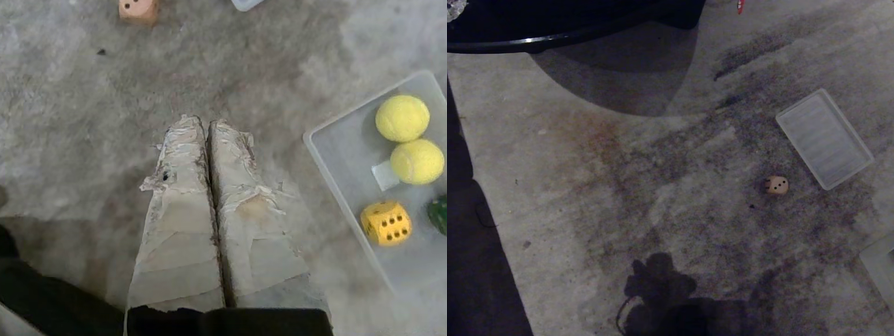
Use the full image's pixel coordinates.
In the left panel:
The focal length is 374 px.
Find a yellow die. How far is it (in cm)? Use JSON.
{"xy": [385, 223], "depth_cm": 52.5}
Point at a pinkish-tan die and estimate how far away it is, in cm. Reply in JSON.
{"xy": [138, 1], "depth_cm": 51.9}
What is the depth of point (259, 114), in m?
0.571
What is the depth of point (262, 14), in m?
0.557
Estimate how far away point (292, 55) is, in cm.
55.9
